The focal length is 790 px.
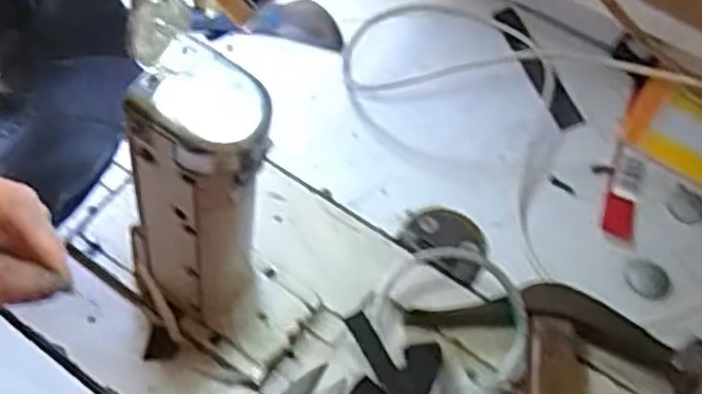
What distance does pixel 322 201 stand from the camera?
1.643 feet

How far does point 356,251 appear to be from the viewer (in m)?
0.479

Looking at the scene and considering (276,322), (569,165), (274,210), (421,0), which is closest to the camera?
(276,322)

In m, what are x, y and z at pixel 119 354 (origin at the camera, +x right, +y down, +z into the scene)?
(-0.128, 0.087, 0.428)

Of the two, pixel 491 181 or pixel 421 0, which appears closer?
pixel 491 181

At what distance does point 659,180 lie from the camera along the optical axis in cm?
55.0

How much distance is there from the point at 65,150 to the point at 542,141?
0.313 m

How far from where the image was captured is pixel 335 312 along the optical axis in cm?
46.5

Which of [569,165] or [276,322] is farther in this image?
[569,165]

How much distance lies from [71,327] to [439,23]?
34.6cm

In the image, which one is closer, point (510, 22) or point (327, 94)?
point (327, 94)

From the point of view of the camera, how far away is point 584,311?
1.531 feet

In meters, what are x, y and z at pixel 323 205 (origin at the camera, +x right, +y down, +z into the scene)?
(-0.018, 0.005, 0.499)

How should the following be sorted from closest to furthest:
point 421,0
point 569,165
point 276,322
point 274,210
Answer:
point 276,322
point 274,210
point 569,165
point 421,0

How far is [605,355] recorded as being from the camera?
0.468 m

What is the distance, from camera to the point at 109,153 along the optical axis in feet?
1.627

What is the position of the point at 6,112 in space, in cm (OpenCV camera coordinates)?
(-21.4, -5.2, 46.7)

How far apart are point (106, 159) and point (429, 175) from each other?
0.684 ft

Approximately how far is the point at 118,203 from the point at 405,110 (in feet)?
0.668

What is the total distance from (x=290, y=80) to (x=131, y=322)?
0.197 meters

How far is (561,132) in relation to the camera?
55.8cm

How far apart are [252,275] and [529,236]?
0.588 feet

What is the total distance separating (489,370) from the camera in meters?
0.456
